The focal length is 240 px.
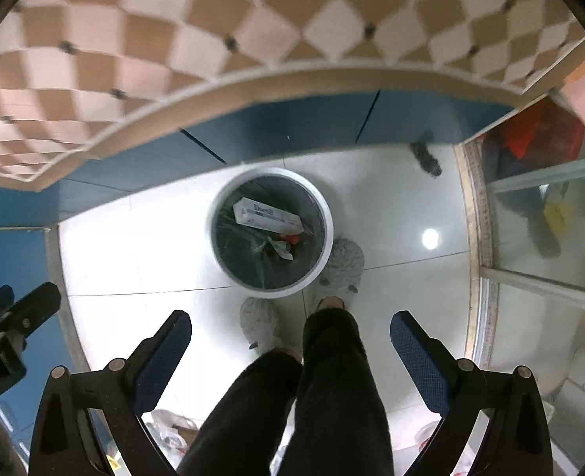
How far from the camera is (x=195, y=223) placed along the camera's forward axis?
55.8 centimetres

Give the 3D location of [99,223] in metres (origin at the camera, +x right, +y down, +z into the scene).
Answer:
(-0.604, -0.046, 0.578)

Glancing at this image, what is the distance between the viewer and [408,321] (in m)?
0.094

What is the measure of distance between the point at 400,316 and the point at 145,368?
0.107 meters

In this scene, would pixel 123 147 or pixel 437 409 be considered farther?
pixel 123 147

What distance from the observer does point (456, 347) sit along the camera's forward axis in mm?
530

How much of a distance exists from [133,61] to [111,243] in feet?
2.081

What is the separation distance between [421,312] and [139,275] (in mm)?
762

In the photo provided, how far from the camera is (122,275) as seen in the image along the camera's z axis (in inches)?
22.75

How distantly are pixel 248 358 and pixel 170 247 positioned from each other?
348 mm

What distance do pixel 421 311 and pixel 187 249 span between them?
0.610m

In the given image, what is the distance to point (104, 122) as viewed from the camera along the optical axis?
0.179 meters

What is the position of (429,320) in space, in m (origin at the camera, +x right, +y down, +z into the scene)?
(0.357, 0.215, 0.533)

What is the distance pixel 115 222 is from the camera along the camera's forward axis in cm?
57.4

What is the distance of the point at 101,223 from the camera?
0.577m

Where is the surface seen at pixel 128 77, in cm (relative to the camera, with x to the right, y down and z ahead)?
(-14.3, -13.9, 13.8)

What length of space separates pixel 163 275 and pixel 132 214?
0.196m

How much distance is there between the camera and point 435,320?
0.532 m

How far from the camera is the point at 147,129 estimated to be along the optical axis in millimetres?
225
